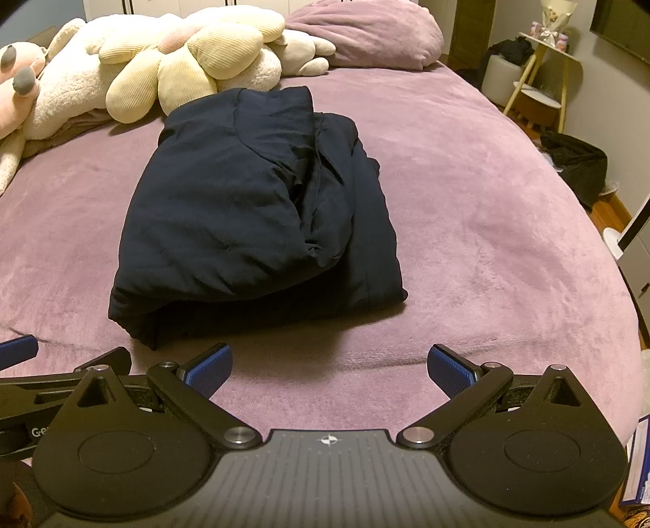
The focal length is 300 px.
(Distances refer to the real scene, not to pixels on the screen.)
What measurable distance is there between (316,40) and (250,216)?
0.79 meters

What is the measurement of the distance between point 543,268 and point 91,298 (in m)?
0.56

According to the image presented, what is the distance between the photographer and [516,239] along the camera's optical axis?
337 millimetres

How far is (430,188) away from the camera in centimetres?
39.3

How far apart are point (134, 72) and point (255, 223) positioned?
0.69 meters

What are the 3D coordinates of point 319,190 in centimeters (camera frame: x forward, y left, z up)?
(25.0, 1.0, 7.3)

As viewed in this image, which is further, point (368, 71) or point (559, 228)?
point (368, 71)

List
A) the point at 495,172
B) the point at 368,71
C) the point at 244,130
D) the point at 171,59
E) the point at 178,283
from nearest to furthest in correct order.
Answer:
the point at 178,283 → the point at 244,130 → the point at 495,172 → the point at 171,59 → the point at 368,71

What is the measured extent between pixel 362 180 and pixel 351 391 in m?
0.24

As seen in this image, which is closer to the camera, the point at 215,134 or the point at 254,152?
the point at 254,152

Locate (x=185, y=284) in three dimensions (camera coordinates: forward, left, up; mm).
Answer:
(194, 101, -6)

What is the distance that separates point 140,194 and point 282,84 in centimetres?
57.9

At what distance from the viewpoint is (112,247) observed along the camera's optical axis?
0.34 m

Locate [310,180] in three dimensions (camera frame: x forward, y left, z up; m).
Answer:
(0.252, 0.018, 0.083)

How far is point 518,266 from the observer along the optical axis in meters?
0.31

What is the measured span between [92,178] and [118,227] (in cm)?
23.9

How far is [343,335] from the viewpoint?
10.58 inches

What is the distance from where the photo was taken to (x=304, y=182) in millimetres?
245

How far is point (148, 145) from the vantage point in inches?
20.49

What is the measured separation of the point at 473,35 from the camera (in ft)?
7.22

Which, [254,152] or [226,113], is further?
[226,113]

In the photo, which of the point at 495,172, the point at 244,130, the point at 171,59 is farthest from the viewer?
the point at 171,59

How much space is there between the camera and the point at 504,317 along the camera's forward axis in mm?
273
